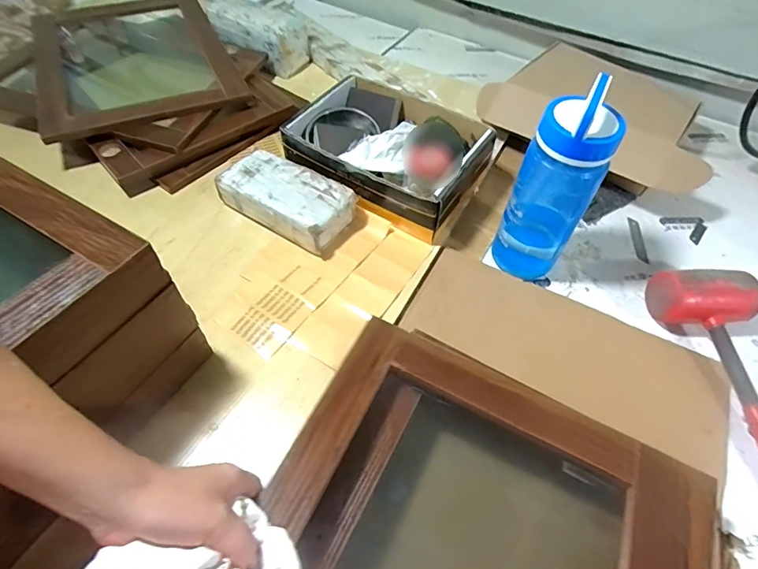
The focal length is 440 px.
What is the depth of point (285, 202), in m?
0.679
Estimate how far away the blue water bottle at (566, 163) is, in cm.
59.8
